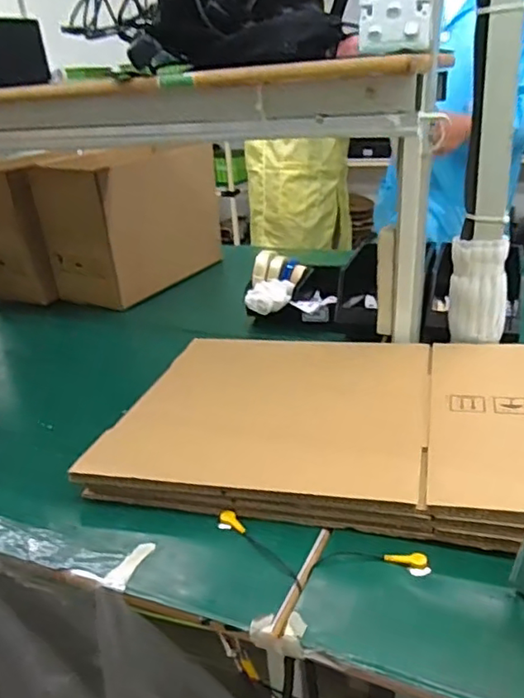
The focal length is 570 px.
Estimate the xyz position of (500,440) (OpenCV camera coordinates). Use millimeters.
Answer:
(277, 107, 645)

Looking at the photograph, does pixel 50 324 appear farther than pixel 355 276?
Yes

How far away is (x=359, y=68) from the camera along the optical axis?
0.710 m

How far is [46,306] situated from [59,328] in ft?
0.383

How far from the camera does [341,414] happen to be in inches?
29.94

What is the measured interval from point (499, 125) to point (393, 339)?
346 millimetres

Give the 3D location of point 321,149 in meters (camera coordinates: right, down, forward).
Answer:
(0.202, -0.654, 1.962)

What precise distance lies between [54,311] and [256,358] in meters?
0.686

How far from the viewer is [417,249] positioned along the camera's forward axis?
0.886 meters

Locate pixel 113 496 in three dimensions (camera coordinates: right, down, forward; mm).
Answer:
(-177, 178, 680)

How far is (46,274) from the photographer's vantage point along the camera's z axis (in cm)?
141.1

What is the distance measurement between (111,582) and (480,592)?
36.4 centimetres

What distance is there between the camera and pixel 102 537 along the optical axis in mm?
634

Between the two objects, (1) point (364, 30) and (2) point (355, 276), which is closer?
(1) point (364, 30)

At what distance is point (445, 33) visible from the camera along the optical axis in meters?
1.446

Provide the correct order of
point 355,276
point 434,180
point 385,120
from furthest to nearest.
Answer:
point 434,180 → point 355,276 → point 385,120

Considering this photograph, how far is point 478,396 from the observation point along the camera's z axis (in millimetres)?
739

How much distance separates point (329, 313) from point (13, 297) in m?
0.807

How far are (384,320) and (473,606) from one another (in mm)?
528

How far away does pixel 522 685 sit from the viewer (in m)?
0.435

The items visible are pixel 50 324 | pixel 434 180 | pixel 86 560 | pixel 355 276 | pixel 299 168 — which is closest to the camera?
pixel 86 560

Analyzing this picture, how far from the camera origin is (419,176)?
83.4cm

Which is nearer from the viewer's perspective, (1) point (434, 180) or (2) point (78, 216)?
(2) point (78, 216)
